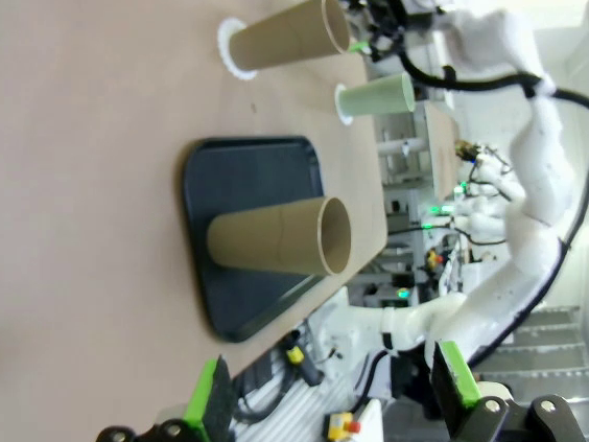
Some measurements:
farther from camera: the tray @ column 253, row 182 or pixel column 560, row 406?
I'd go with the tray @ column 253, row 182.
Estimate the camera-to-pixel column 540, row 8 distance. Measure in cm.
288.9 cm or so.
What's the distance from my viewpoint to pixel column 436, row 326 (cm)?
Approximately 82.3 cm.
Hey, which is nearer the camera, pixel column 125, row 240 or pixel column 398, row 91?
Pixel column 125, row 240 is the nearer one.
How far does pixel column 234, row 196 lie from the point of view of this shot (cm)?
It's about 50.5 cm away.
